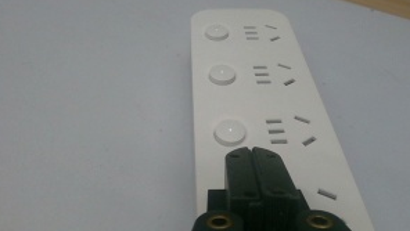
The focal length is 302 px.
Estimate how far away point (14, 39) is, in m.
0.23
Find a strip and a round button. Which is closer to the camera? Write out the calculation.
Strip: at (257, 78), depth ~ 16.7 cm
Round button: at (229, 133), depth ~ 14.0 cm
Comparison: 14.0 < 16.7
Closer: round button
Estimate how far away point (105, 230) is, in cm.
14.2
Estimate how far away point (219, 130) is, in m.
0.14
